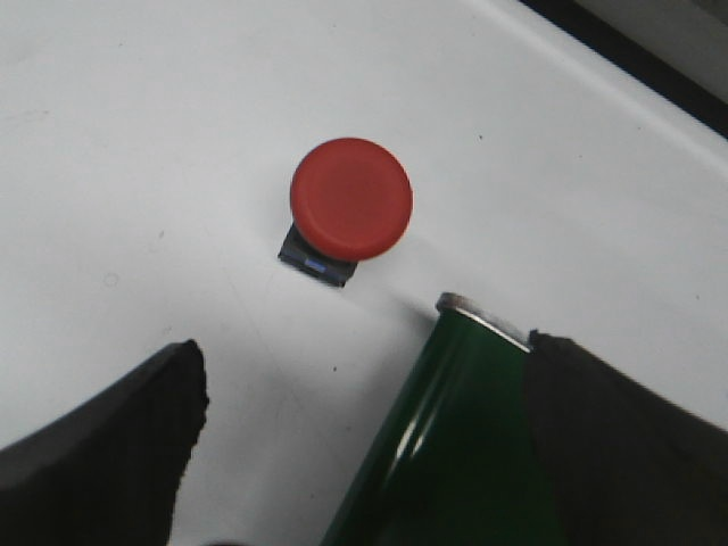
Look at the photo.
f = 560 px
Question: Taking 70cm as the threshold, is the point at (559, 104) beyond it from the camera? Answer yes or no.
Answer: no

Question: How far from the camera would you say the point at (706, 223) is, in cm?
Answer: The camera is 28.4cm from the point at (706, 223).

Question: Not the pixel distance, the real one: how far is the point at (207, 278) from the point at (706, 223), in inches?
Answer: Around 9.6in.

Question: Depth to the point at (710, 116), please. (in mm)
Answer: I'd estimate 293mm.

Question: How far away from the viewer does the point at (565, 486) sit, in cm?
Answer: That's 10.0cm.

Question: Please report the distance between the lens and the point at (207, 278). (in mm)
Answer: I'd say 233mm.

